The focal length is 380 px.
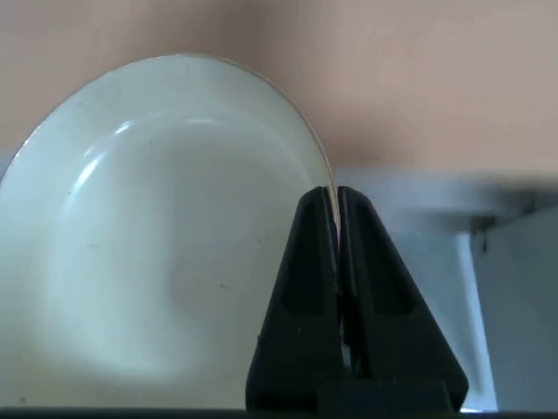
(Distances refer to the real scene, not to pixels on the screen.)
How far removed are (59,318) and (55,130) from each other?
84mm

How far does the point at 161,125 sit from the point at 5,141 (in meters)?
0.108

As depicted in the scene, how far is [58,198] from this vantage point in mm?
186

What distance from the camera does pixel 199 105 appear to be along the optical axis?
17.2cm

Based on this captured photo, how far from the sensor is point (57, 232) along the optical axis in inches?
7.24

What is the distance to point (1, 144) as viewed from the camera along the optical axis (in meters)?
0.223

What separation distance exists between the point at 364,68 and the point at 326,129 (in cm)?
3.7

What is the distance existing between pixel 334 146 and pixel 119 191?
10.3cm

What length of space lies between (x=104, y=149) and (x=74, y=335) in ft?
0.280

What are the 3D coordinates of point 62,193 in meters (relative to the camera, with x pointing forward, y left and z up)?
(0.186, 0.102, 0.007)

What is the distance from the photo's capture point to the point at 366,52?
0.619 feet

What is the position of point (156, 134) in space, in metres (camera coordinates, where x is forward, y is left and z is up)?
(0.182, 0.057, 0.035)

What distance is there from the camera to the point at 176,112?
178mm

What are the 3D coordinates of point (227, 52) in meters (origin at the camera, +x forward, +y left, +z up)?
(0.205, 0.028, 0.084)

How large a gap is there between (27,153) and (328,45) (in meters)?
0.151

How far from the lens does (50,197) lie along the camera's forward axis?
185 millimetres

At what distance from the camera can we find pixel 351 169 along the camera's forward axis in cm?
17.7

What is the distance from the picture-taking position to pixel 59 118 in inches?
7.05
